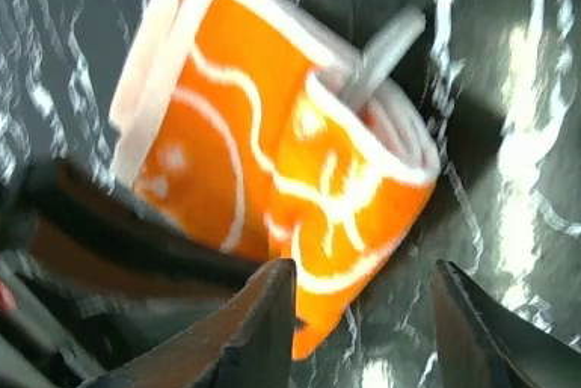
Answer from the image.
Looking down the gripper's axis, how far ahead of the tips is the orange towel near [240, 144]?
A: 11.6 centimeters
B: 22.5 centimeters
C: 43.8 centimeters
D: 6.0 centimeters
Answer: A: 11.6 centimeters
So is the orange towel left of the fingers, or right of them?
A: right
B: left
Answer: B: left
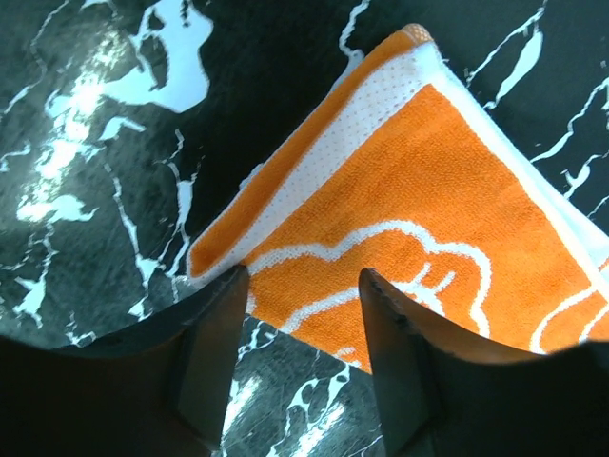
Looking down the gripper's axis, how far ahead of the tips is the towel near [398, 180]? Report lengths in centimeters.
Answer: 2.6 centimeters
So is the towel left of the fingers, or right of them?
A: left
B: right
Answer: B: right
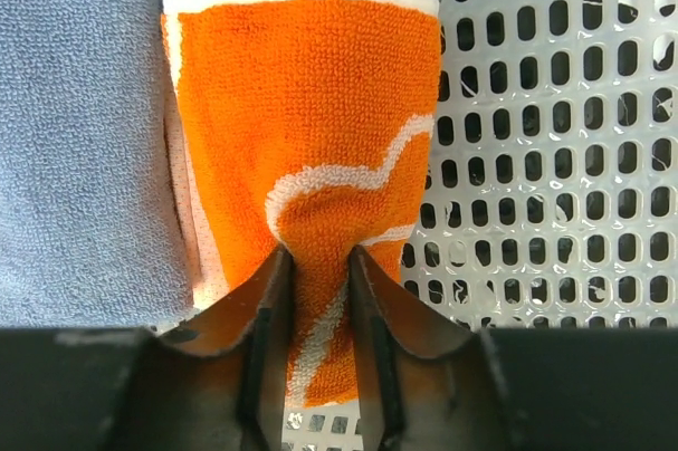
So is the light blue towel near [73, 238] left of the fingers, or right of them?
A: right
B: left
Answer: B: left
